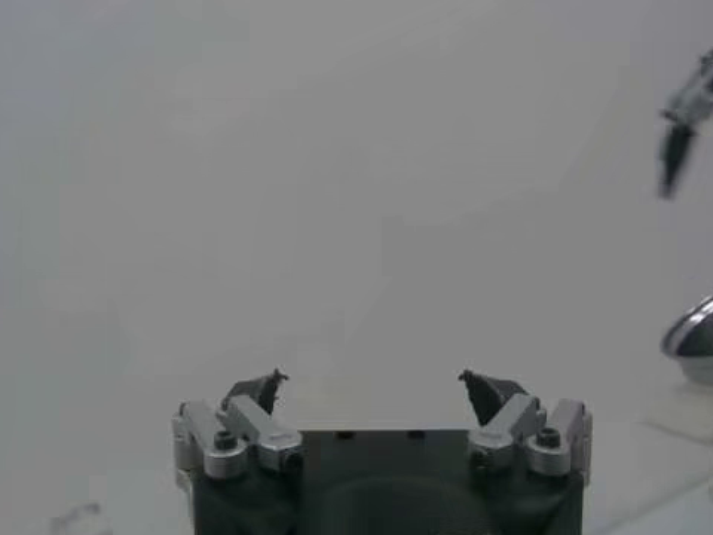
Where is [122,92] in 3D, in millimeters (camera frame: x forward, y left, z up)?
(663, 322, 240)

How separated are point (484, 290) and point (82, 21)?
0.649 m

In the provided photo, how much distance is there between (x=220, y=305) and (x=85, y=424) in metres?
0.246

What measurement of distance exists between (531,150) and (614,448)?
0.388 meters

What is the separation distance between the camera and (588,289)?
0.624 meters

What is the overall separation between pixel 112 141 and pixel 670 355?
684mm

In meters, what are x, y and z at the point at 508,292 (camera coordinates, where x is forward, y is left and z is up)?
(0.628, -0.194, -0.031)

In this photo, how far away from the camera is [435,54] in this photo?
25.82 inches

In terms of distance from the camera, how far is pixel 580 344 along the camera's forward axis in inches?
24.35

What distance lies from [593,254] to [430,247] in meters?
0.208

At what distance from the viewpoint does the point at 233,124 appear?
0.658m

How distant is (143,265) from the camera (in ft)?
2.147

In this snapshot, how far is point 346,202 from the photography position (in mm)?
647

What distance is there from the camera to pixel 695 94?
1.221 ft

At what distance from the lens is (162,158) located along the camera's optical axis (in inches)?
25.94

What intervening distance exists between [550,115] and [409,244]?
0.831 feet

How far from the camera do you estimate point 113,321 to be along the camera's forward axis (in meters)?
0.653

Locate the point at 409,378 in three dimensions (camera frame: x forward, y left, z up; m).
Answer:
(0.629, -0.067, -0.142)
